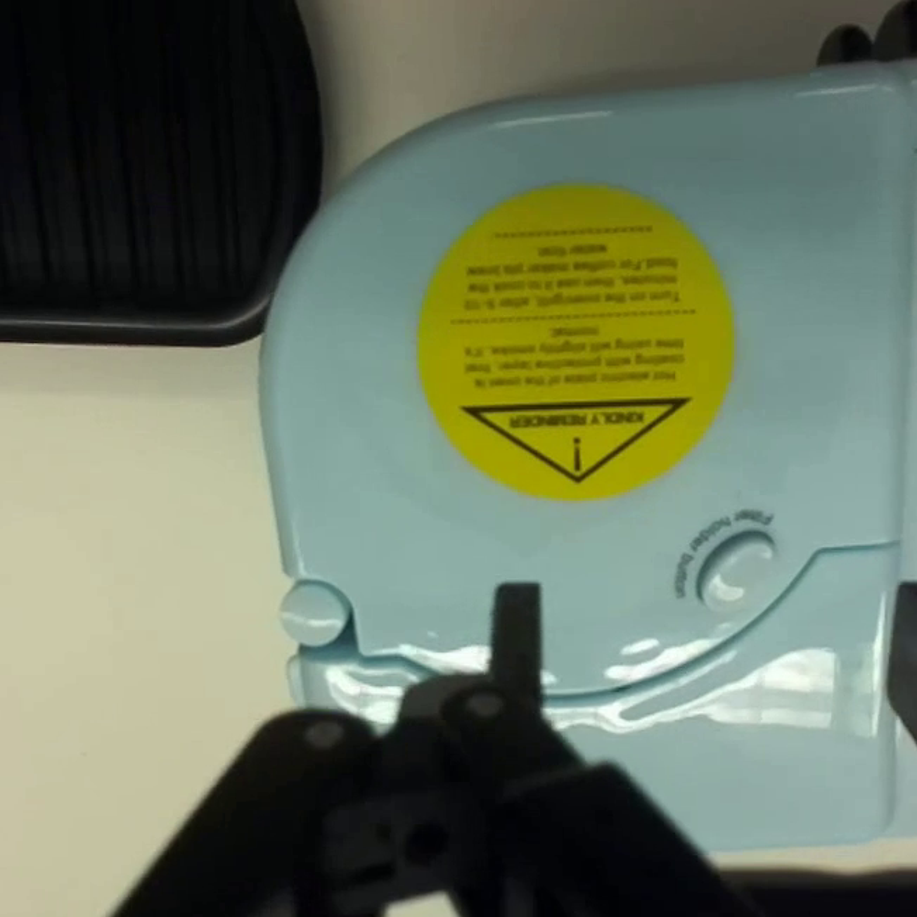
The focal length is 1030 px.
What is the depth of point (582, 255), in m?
0.208
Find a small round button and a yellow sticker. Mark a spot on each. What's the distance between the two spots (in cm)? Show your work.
Small round button: at (739, 564), depth ≈ 22.7 cm
Yellow sticker: at (577, 332), depth ≈ 21.3 cm
Gap across the image ≈ 6.1 cm
Depth gap = 22.7 − 21.3 = 1.4 cm
Total distance = √(gap across the image² + depth gap²) = √(6.1² + 1.4²) = 6.3 cm
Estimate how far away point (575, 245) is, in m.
0.207
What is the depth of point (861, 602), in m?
0.230
